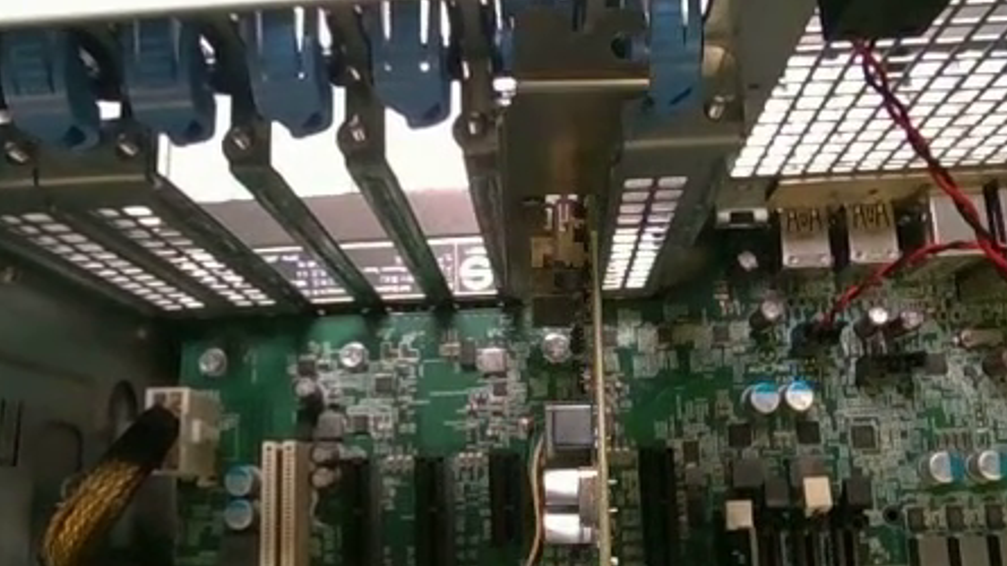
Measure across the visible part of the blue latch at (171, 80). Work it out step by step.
Real span ~ 1.3 cm
Edge pixels: (123, 86), (208, 77)
Apparent span = sqrt((208 - 123)**2 + (86 - 77)**2) = 85 px
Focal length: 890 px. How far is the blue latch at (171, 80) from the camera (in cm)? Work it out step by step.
Depth = focal length * real span / apparent span = 890 * 1.3 / 85 = 13.6 cm
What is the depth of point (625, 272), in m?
0.23
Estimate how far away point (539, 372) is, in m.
0.25
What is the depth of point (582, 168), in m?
0.16
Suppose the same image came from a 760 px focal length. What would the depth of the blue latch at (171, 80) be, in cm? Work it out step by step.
Depth = focal length * real span / apparent span = 760 * 1.3 / 85 = 11.6 cm
